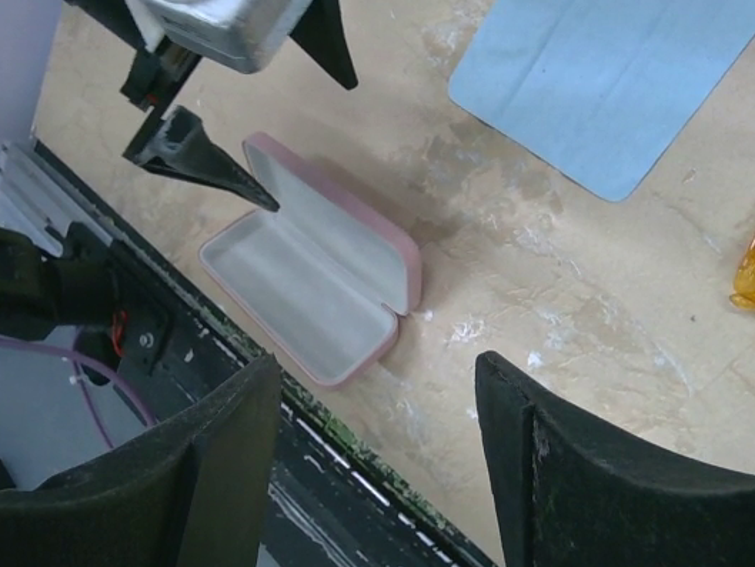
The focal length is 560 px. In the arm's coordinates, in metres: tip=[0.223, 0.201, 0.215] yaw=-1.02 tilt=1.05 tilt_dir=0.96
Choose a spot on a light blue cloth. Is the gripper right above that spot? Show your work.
Light blue cloth: at (603, 44)
Going straight down, the gripper lands at: (583, 331)
Error right in the picture ≈ 0.014 m
Error up in the picture ≈ 0.158 m
Picture right, in the arm's axes = (cos(yaw), sin(yaw)) = (cos(-1.02), sin(-1.02)) = (0.523, -0.852)
Picture up, in the arm's axes = (-sin(yaw), cos(yaw)) = (0.852, 0.523)
Move = error right × picture right + error up × picture up = 0.014 × (0.523, -0.852) + 0.158 × (0.852, 0.523) = (0.142, 0.071) m
Target = tip + move = (0.223, 0.201) + (0.142, 0.071) = (0.365, 0.272) m
Distance to move = √(0.142² + 0.071²) = 0.159 m
Lined up (within 0.02 m)? 0.159 ≥ 0.02, so no
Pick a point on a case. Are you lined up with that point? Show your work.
Case: at (323, 270)
Going straight down, the gripper lands at: (583, 331)
Error right in the picture ≈ -0.187 m
Error up in the picture ≈ 0.042 m
Picture right, in the arm's axes = (cos(yaw), sin(yaw)) = (cos(-1.02), sin(-1.02)) = (0.523, -0.852)
Picture up, in the arm's axes = (-sin(yaw), cos(yaw)) = (0.852, 0.523)
Move = error right × picture right + error up × picture up = -0.187 × (0.523, -0.852) + 0.042 × (0.852, 0.523) = (-0.062, 0.181) m
Target = tip + move = (0.223, 0.201) + (-0.062, 0.181) = (0.161, 0.382) m
Distance to move = √((-0.062)² + 0.181²) = 0.191 m
Lined up (within 0.02 m)? 0.191 ≥ 0.02, so no
